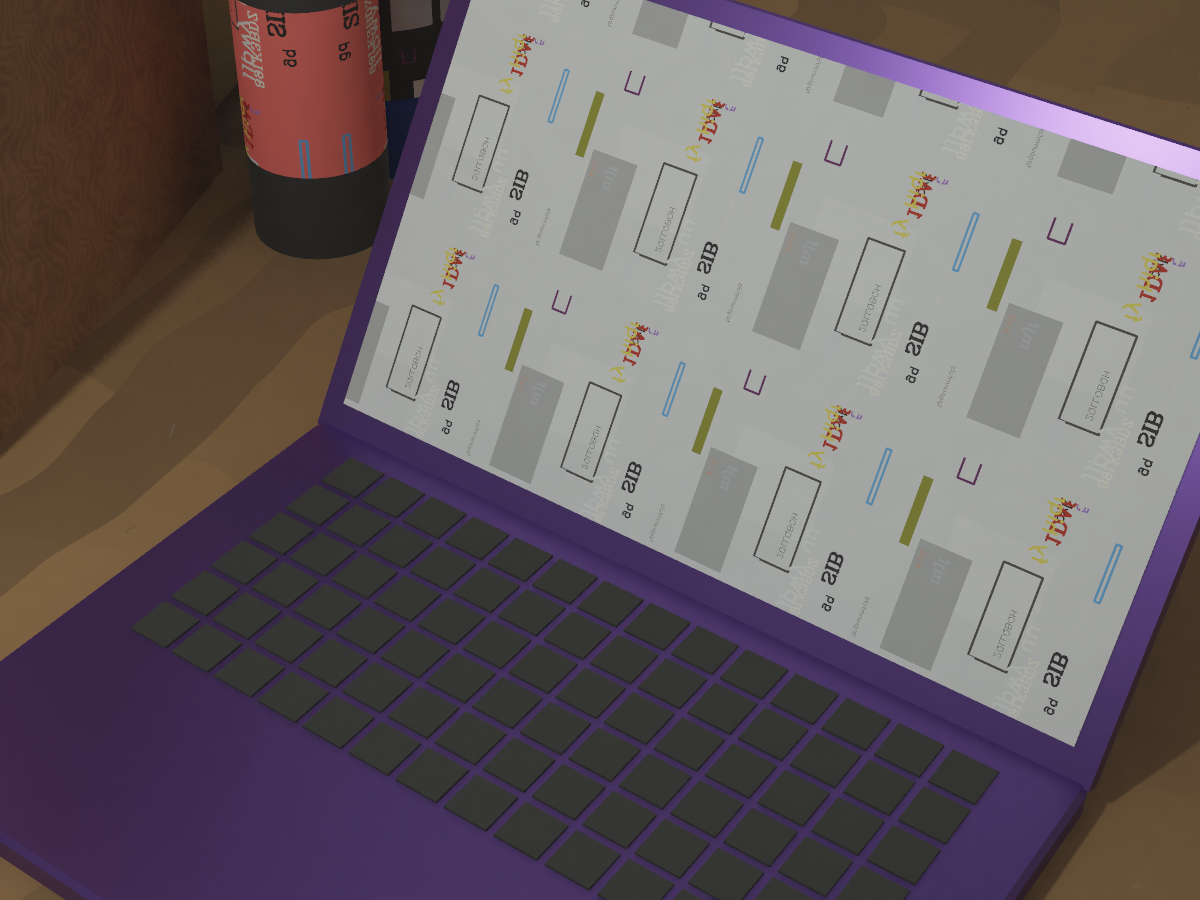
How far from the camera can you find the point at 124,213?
2.765 ft

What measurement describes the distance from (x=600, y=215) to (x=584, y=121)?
0.110 feet

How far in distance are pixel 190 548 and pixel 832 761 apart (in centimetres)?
23.6

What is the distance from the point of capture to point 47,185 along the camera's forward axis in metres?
0.776

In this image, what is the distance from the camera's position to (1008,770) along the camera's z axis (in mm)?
632

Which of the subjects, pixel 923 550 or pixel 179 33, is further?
pixel 179 33

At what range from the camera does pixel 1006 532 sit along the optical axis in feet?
2.093

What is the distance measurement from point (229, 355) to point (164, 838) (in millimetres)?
261

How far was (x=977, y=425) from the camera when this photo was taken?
642 millimetres

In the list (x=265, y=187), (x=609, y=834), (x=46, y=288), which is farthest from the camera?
(x=265, y=187)

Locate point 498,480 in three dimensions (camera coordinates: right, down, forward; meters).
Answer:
(-0.036, 0.011, 0.729)

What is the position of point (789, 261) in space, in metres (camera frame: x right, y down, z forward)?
(0.062, -0.062, 0.673)

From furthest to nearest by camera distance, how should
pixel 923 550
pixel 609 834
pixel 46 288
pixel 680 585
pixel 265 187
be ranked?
pixel 265 187 > pixel 46 288 > pixel 680 585 > pixel 923 550 > pixel 609 834

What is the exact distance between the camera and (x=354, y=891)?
593 mm

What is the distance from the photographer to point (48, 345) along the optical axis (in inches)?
31.47

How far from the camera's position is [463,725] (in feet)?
2.111

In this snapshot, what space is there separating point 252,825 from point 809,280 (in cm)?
24.8

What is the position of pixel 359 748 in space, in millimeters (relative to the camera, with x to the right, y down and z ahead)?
(-75, 93, 636)

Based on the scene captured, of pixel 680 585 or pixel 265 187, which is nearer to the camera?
pixel 680 585

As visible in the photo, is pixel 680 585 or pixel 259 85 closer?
pixel 680 585

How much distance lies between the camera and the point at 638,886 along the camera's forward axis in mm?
594

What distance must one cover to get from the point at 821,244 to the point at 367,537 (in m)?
0.188

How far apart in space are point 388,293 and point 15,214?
142mm
